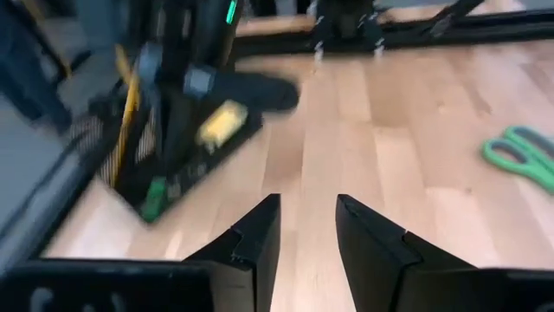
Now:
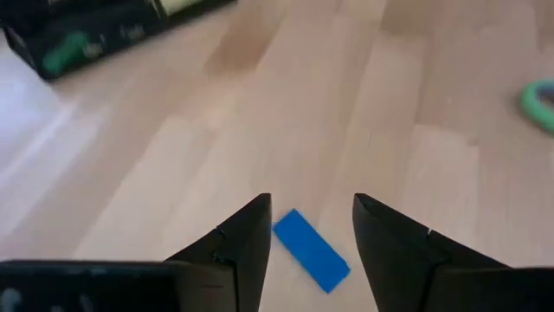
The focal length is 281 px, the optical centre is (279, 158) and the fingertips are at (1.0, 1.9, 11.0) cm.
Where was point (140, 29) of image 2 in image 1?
[203, 166]
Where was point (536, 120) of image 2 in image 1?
[500, 166]
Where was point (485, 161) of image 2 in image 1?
[482, 206]
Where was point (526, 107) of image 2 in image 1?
[490, 157]
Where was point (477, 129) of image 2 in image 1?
[467, 182]
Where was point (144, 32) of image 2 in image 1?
[207, 167]
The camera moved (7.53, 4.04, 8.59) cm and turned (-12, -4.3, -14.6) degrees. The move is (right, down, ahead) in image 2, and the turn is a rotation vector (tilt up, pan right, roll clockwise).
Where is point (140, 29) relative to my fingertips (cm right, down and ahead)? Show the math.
Match in image 1: (203, 166)
Lens distortion: small
With the camera's turn undone = (203, 166) rotated by (12, 4.3, 14.6) degrees = (232, 91)
Shift in x = 232 - 140 = 92 px
Pixels from centre = 232 - 279 = -47 px
Depth = (focal length · move right - pixels from centre · move ahead) / shift = (281 · 7.53 - (-47) · 8.59) / 92 = (2115.93 - (-403.73)) / 92 = 2519.66 / 92 = 27.4 cm
Right of the camera ≈ -13.7 cm
Down from the camera ≈ -12.8 cm
From the fingertips = (right, down, depth) - fingertips = (-13.7, -12.8, 27.4) - (1.0, 1.9, 11.0) = (-14.7, -14.7, 16.4) cm
Would closing now pinch that exact spot? no
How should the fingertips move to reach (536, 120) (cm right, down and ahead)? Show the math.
Match in image 1: (500, 166)
Lens distortion: small
With the camera's turn undone = (500, 166) rotated by (12, 4.3, 14.6) degrees = (533, 168)
Shift in y = 168 - 120 = 48 px
Pixels from centre = 168 - 158 = 10 px
Depth = (focal length · move down - pixels from centre · move ahead) / shift = (281 · 4.04 - 10 · 8.59) / 48 = (1135.24 - 85.9) / 48 = 1049.34 / 48 = 21.9 cm
Right of the camera ≈ 20.3 cm
Down from the camera ≈ -3.0 cm
From the fingertips = (right, down, depth) - fingertips = (20.3, -3.0, 21.9) - (1.0, 1.9, 11.0) = (19.3, -4.9, 10.9) cm
Would closing now pinch that exact spot? no
